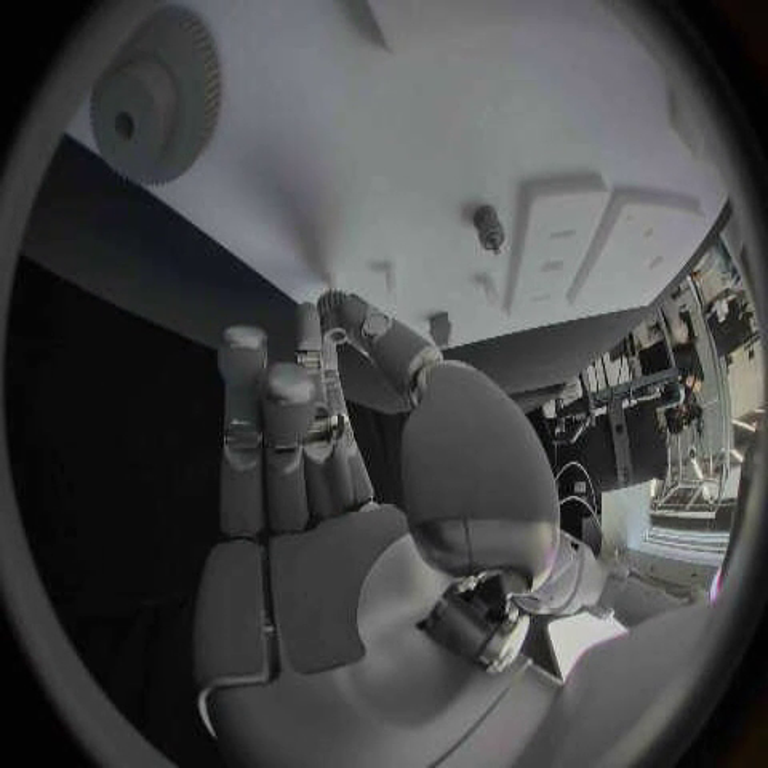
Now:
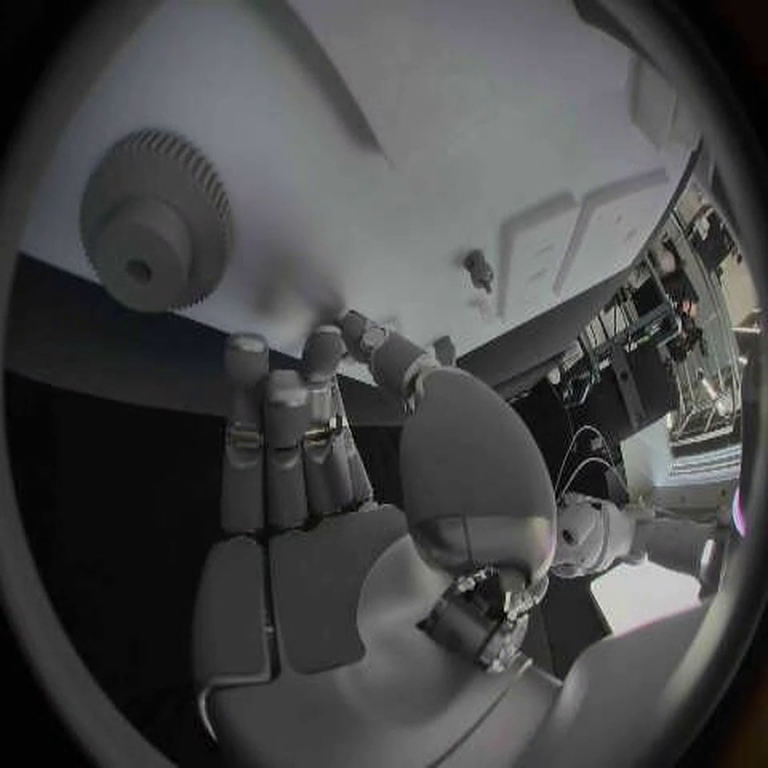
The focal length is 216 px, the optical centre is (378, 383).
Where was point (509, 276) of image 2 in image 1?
[522, 253]
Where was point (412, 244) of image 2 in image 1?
[413, 174]
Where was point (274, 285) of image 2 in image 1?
[257, 188]
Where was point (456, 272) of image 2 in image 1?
[463, 228]
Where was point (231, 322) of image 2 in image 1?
[211, 225]
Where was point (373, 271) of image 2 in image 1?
[367, 197]
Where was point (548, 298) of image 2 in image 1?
[560, 304]
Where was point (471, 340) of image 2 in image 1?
[471, 329]
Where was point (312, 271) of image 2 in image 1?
[299, 179]
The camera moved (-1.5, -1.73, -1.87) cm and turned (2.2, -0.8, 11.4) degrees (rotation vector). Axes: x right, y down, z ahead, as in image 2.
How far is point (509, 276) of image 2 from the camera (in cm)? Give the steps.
Same point in image 1: (522, 253)
Lens distortion: too large to triangulate
Depth ≈ 12.9 cm
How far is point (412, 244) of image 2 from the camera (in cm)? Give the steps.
Same point in image 1: (413, 174)
Lens distortion: too large to triangulate
Depth ≈ 10.1 cm
